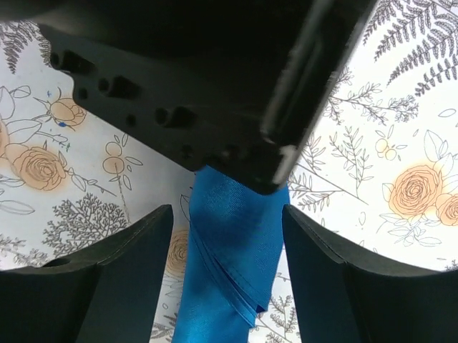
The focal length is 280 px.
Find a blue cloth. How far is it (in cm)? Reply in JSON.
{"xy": [236, 235], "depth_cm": 16.1}
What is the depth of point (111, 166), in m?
0.172
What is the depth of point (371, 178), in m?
0.196
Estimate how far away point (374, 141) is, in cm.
18.8
